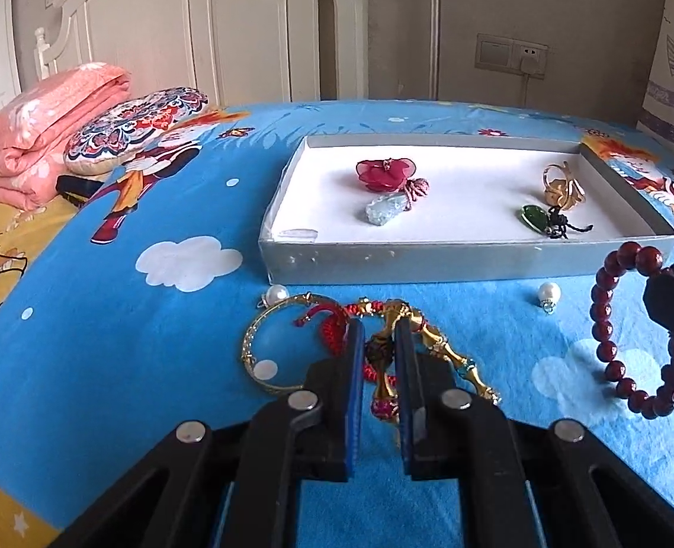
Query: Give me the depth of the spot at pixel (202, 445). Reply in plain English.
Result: Looks like 69 millimetres.
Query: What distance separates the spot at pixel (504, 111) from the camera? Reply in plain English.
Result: Approximately 485 millimetres.
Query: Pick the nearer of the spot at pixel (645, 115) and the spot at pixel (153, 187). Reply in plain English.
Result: Pretty sure it's the spot at pixel (153, 187).
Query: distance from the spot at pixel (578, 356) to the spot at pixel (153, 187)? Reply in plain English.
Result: Roughly 400 millimetres.
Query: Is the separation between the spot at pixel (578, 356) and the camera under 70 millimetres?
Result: no
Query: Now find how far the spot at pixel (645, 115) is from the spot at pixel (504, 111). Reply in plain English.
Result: About 335 millimetres, straight-line.
